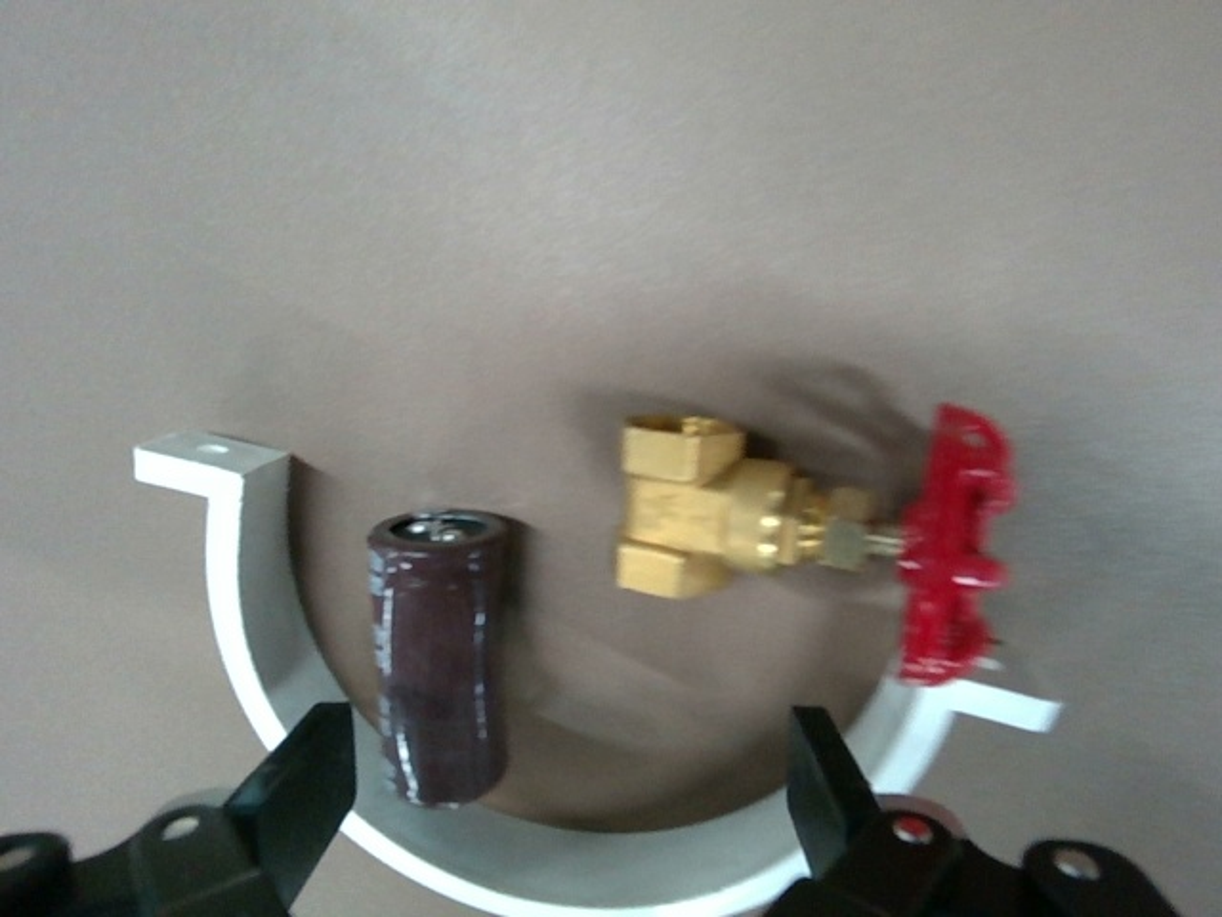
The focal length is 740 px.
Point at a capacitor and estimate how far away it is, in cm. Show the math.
Location: (442, 652)
Opposite edges: (438, 512), (438, 805)
Span in pixels = 805 - 512 = 293 px
Actual span ≈ 6.5 cm
Distance = focal length × actual span / span in pixels = 740 × 6.5 / 293 = 16.4 cm
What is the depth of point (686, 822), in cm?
18.7
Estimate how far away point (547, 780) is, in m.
0.191
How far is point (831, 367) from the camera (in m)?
0.158
